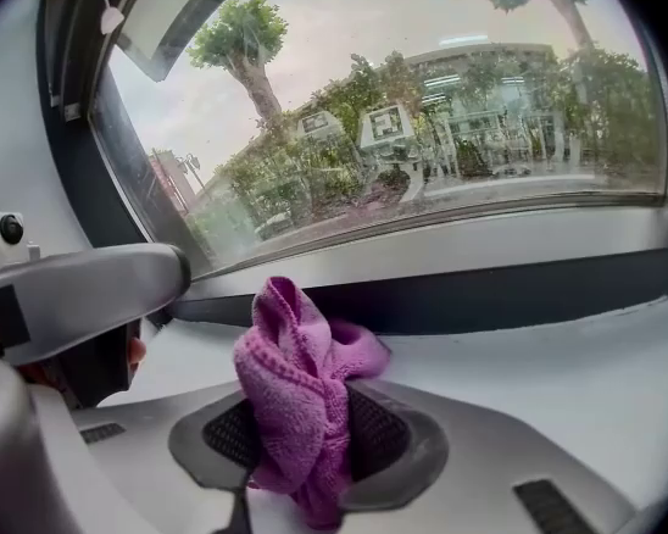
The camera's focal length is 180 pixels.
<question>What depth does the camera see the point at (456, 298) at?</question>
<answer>0.095 meters.</answer>
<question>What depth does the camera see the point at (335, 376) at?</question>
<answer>0.088 meters.</answer>
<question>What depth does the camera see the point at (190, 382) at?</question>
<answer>0.155 meters.</answer>
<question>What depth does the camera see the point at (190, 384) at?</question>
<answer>0.152 meters.</answer>
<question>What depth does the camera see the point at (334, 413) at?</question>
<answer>0.077 meters.</answer>
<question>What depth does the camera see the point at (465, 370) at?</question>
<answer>0.089 meters.</answer>
